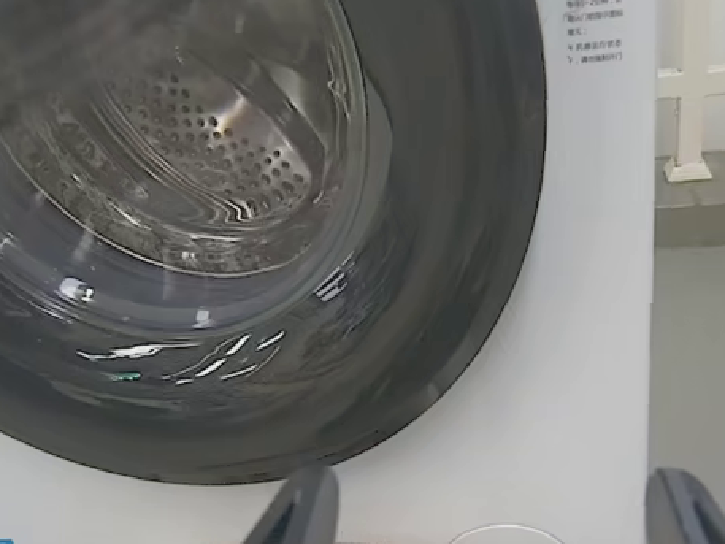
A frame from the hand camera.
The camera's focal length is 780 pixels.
1. From where this photo was taken, how far away is the spot at column 13, row 119?
52.4 centimetres.
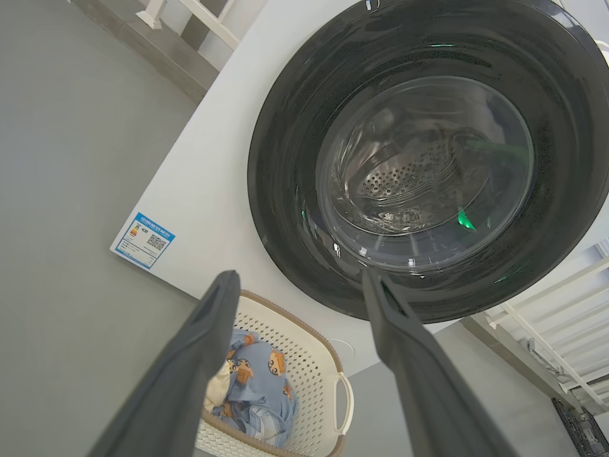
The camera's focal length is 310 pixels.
2. From where this photo was taken, how far away is the spot at column 49, row 129?
62.8 centimetres.
